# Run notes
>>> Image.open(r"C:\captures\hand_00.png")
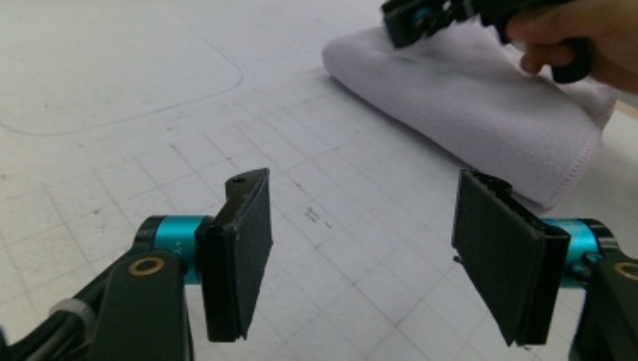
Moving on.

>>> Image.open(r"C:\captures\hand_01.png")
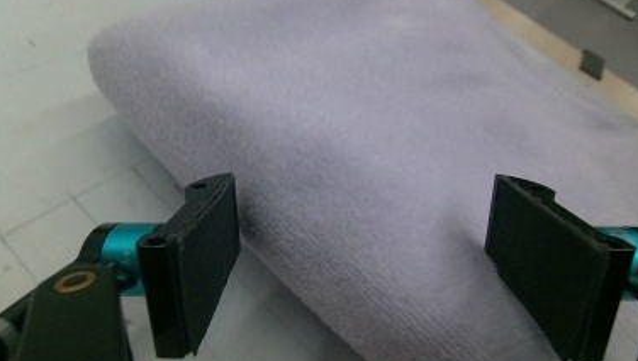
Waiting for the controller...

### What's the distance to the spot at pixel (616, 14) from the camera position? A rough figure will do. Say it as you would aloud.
Two hundred thirty-four centimetres.

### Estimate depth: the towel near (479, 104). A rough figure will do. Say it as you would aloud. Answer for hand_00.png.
Twenty-three centimetres.

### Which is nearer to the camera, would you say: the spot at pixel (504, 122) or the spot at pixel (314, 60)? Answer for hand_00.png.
The spot at pixel (504, 122).

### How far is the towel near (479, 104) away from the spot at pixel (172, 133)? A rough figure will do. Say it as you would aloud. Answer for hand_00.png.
Nineteen centimetres.

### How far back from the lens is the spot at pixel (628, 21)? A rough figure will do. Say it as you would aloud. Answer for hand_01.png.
Two hundred thirty-three centimetres.

